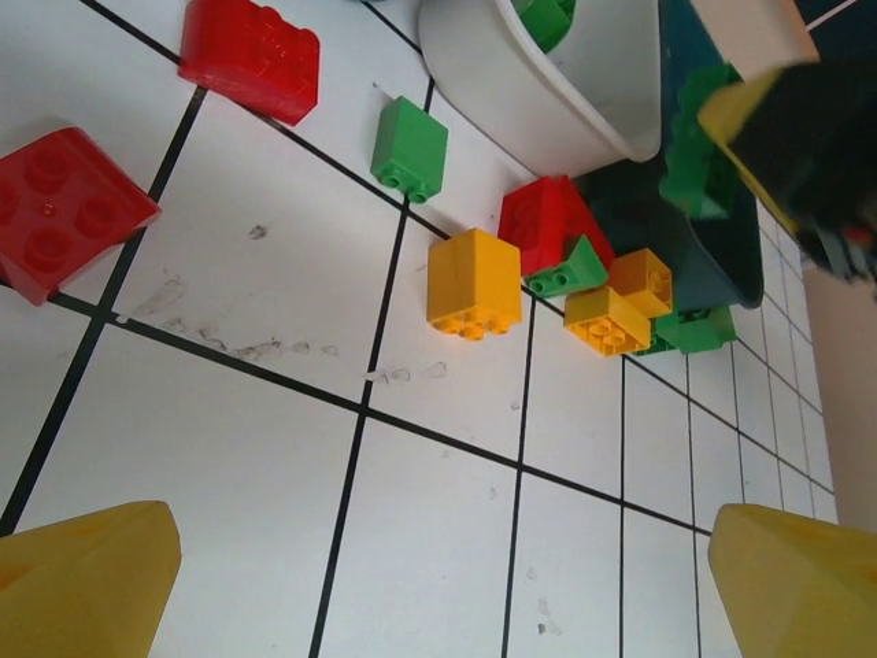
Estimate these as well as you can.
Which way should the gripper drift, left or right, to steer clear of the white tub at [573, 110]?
left
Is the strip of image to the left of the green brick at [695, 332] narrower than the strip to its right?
no
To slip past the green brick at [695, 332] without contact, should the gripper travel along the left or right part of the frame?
left
